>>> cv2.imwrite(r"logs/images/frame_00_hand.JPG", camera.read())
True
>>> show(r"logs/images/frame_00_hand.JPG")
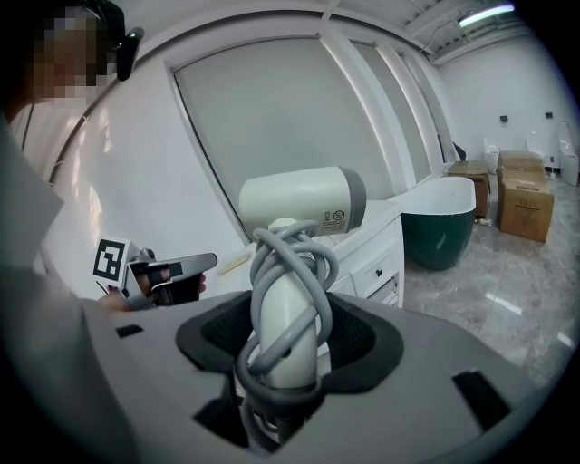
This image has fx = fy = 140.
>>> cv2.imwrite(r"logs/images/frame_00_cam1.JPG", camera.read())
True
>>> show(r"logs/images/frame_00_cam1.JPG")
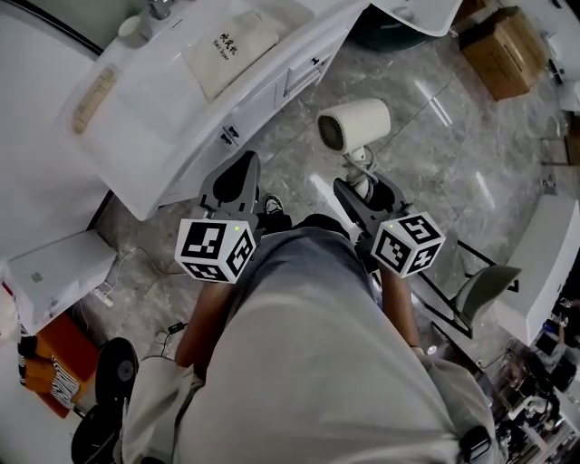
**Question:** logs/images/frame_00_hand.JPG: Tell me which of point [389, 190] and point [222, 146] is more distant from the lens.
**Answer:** point [389, 190]

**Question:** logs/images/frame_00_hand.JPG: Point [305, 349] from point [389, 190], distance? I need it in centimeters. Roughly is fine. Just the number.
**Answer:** 173

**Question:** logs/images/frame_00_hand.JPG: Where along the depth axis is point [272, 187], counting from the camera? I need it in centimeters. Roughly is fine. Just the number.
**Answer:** 12

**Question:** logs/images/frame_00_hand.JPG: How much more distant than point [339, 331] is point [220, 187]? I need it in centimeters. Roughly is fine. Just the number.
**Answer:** 85

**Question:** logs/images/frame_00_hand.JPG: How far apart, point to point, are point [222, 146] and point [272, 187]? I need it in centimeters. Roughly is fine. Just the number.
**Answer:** 105

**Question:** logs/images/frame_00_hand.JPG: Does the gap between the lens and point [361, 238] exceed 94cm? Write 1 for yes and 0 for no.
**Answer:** 0

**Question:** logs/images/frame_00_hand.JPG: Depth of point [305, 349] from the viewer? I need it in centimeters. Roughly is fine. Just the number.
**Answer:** 7

